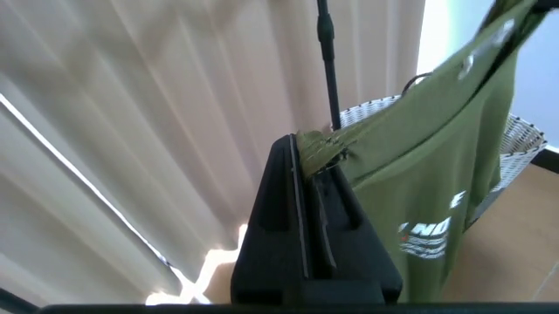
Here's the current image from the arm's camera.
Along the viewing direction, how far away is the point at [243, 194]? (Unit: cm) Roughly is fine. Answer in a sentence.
The depth is 105 cm.
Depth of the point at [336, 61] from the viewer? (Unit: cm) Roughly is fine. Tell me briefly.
103 cm or so.
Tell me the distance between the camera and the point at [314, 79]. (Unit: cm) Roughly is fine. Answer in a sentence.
It's 99 cm away.
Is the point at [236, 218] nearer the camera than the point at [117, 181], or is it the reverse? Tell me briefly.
The point at [117, 181], by the look of it.
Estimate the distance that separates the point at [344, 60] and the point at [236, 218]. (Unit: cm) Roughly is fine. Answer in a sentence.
The distance is about 73 cm.
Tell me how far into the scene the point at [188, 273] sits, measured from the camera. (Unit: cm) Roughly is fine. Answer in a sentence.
That's 105 cm.
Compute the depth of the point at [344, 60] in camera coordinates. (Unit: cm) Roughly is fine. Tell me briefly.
105 cm from the camera.
